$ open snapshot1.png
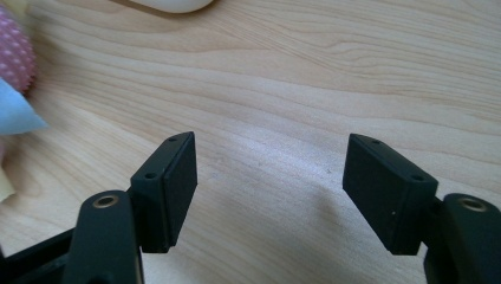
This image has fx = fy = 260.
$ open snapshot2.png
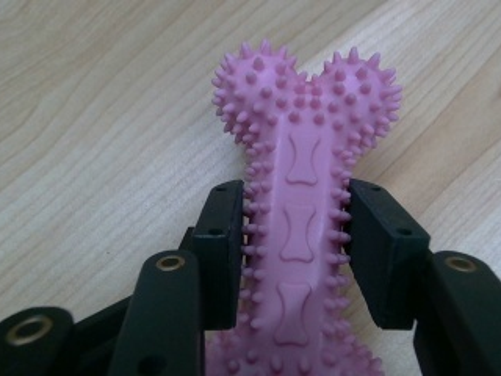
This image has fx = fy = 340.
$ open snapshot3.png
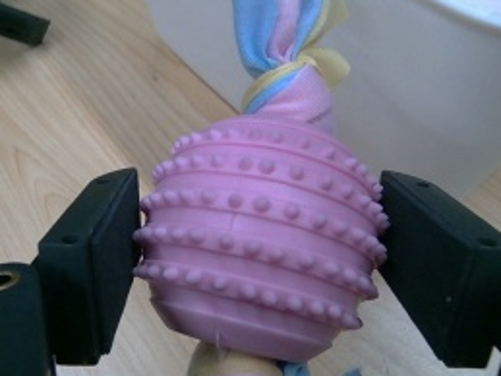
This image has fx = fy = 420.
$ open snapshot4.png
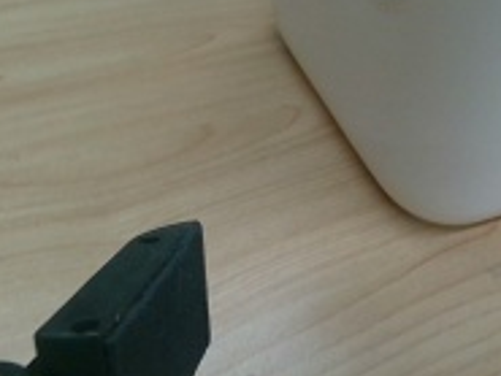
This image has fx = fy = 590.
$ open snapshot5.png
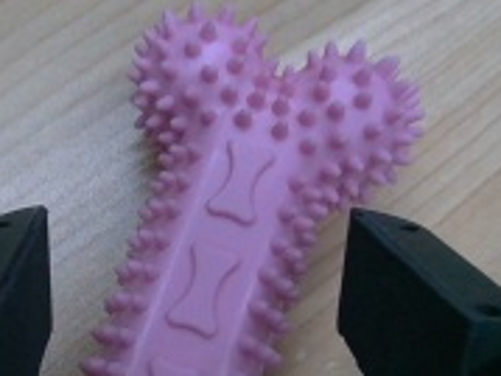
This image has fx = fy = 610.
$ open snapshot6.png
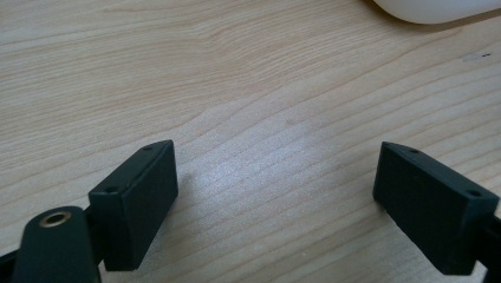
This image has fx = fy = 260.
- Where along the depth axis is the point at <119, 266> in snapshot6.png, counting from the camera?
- 6.4 centimetres.
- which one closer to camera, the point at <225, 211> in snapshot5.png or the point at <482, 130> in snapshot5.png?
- The point at <225, 211> in snapshot5.png.
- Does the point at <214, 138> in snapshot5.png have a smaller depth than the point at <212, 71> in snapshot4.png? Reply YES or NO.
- YES.
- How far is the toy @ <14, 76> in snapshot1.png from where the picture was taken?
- 13.4 centimetres.
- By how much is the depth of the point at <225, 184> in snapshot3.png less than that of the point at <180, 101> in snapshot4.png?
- 19.5 centimetres.
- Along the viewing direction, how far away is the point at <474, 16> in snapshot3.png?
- 10.9 centimetres.
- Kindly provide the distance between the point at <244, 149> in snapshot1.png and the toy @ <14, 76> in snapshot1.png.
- 12.6 centimetres.
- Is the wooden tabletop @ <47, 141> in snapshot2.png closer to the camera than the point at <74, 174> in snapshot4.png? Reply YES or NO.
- YES.
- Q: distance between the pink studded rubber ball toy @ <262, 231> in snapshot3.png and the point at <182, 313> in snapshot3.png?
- 2.2 centimetres.
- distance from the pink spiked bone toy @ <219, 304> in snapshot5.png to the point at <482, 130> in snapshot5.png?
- 9.6 centimetres.
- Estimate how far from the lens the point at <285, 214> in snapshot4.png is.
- 23.7 centimetres.
